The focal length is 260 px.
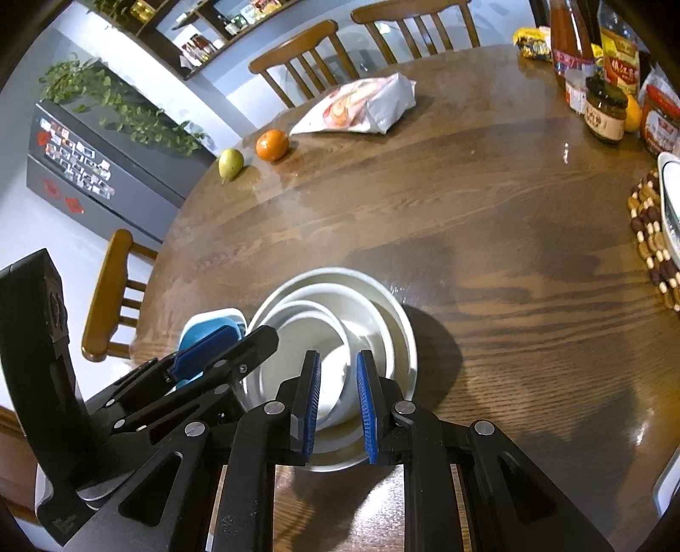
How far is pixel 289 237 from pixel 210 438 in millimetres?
276

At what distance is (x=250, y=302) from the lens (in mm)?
307

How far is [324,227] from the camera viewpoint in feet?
0.955

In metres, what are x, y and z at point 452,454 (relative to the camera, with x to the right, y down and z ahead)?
(0.035, 0.050, 0.063)

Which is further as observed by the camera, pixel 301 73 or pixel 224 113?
pixel 224 113

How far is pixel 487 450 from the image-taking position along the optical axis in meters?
0.054

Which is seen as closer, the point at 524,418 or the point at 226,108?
the point at 524,418

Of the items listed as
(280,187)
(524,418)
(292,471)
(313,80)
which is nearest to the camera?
(524,418)

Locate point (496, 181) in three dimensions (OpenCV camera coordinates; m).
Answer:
(0.154, -0.106, 0.206)

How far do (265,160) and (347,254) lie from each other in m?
0.287

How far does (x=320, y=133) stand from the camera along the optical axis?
0.392 m

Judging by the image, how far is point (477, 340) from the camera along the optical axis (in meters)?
0.171

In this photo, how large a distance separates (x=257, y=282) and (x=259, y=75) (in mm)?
1346

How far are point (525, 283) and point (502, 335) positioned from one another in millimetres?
46

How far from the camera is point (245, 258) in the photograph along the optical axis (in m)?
0.348

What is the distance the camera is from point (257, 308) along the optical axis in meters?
0.296

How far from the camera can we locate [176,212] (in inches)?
45.37
